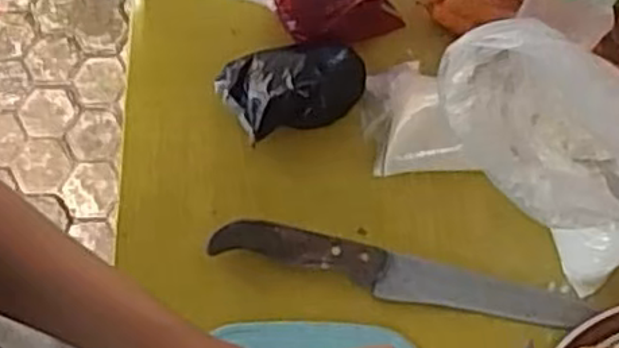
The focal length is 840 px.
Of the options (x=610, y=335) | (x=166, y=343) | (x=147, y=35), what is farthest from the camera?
(x=147, y=35)

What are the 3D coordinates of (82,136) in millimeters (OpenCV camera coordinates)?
(-399, -66, 1470)

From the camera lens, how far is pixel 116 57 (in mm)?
1519

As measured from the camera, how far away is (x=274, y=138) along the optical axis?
0.649m

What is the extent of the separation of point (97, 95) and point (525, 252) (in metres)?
1.038

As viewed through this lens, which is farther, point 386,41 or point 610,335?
point 386,41

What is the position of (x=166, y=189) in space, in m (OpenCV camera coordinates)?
(-0.108, 0.011, 0.637)

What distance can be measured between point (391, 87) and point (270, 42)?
108 millimetres

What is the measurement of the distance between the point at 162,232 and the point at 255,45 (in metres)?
0.167

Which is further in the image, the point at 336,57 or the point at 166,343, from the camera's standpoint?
the point at 336,57

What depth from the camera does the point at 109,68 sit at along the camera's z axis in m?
1.527

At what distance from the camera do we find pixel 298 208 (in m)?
0.638

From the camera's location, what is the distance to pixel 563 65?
51.3cm

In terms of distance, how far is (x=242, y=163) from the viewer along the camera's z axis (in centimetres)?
64.5

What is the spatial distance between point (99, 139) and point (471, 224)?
0.962 metres

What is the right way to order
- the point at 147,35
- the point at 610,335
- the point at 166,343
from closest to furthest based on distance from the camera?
the point at 166,343, the point at 610,335, the point at 147,35

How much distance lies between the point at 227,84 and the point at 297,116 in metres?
0.069

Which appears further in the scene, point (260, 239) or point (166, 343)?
point (260, 239)

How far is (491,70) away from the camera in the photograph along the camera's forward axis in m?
0.526

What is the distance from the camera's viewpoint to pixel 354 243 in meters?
0.623

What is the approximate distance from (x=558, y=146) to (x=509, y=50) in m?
0.140

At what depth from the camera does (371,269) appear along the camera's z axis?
2.022 feet

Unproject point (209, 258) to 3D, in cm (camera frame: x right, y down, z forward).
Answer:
(-7.3, 6.1, 62.1)
